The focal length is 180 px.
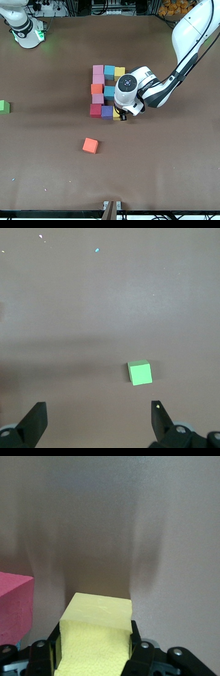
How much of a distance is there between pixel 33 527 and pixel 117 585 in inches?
4.12

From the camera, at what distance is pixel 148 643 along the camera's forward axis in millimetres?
115

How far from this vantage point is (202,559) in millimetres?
179

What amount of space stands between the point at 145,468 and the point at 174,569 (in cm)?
10.1

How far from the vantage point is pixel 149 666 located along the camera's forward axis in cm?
8.7

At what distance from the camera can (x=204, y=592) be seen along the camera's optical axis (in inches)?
7.26

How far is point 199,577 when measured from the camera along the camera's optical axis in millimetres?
182

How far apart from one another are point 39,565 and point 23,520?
1.85 inches

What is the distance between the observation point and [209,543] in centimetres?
17.6

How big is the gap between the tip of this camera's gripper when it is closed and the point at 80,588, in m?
0.05

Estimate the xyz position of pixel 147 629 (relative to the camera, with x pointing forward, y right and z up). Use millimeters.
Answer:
(194, 41, -70)

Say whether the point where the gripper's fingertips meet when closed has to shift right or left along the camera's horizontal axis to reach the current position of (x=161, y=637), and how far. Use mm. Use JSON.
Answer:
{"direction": "right", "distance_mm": 68}

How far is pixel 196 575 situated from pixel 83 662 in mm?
135

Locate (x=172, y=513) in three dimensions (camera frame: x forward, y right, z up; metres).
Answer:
(0.172, 0.060, 0.051)

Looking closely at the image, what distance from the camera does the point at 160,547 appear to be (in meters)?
0.18

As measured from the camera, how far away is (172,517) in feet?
0.57

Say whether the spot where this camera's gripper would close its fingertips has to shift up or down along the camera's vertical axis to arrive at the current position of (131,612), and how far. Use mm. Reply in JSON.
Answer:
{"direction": "up", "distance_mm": 23}

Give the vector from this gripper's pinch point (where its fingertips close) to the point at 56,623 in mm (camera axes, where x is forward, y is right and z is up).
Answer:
(32, -48, 0)

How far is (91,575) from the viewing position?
0.607 ft

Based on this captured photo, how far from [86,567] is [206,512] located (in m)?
0.13

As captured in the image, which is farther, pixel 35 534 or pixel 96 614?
pixel 35 534

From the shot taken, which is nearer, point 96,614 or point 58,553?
point 96,614

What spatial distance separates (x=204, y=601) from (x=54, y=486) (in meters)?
0.19

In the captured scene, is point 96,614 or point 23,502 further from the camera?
point 23,502

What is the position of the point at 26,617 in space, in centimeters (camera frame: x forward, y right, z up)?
(18.2, -8.7, -5.3)
